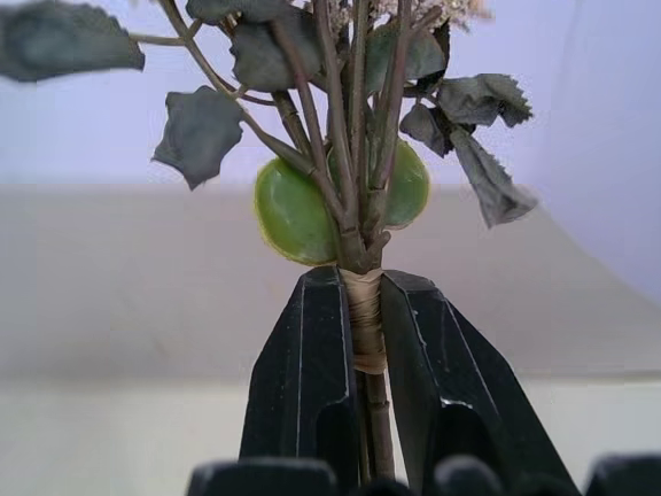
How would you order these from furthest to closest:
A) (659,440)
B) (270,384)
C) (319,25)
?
(659,440)
(319,25)
(270,384)

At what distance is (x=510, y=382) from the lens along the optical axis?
0.216 ft

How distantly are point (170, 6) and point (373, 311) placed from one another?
0.084 meters

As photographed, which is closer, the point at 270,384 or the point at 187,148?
the point at 270,384

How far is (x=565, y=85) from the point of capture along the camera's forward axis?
60.6cm

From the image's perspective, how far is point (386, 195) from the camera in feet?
0.342

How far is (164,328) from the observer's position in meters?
0.407

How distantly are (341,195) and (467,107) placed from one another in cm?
4.1

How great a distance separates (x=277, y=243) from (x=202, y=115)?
34mm

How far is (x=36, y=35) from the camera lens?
8.8cm

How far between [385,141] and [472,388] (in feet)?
0.195

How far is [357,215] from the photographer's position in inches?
4.00

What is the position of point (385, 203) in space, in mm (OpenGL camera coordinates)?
(13, 10, -104)

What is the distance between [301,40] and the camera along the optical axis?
100 mm

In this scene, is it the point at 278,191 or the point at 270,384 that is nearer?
the point at 270,384

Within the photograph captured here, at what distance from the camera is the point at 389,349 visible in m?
0.086

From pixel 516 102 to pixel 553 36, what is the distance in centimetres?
57.6

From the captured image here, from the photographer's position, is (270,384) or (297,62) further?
(297,62)

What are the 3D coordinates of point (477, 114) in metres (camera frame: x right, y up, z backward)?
(0.037, 0.034, -0.113)

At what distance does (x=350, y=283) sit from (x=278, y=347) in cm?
3.2

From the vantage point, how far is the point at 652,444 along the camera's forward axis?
1.032 feet

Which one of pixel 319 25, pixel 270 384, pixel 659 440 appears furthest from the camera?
pixel 659 440

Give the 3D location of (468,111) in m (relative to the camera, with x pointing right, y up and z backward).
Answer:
(0.035, 0.034, -0.113)
